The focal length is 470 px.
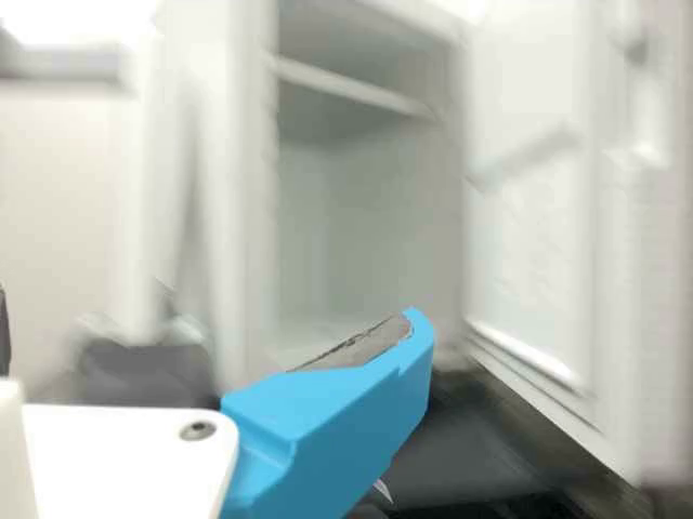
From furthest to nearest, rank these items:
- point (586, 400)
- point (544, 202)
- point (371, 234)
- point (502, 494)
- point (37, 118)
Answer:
point (37, 118)
point (371, 234)
point (544, 202)
point (502, 494)
point (586, 400)

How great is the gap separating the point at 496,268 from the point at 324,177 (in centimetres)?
38.1

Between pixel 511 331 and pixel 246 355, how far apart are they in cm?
23.6

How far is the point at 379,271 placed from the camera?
673 millimetres

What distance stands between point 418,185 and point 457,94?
12.0 cm

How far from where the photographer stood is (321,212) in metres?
0.77

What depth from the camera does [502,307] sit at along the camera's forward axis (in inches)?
17.67

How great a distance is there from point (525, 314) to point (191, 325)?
275 millimetres

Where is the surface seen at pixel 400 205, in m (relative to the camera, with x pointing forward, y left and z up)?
(0.649, -0.068, 0.074)

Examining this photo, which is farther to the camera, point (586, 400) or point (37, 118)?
point (37, 118)

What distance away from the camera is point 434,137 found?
59.9 centimetres

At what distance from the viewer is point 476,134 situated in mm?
514

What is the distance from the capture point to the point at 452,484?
1.085 ft

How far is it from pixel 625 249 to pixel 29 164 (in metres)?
0.97

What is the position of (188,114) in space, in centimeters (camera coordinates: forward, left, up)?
(40.1, 13.7, 12.3)

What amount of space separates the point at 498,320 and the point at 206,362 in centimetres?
27.5

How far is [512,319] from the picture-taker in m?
0.42

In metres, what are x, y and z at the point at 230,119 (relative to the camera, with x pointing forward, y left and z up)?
(0.383, 0.098, 0.113)

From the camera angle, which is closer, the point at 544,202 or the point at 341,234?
the point at 544,202

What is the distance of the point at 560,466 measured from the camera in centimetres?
35.1

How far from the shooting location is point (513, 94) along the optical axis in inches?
16.81

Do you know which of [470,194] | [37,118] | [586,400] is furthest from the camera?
[37,118]

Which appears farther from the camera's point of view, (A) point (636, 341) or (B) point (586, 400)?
(B) point (586, 400)
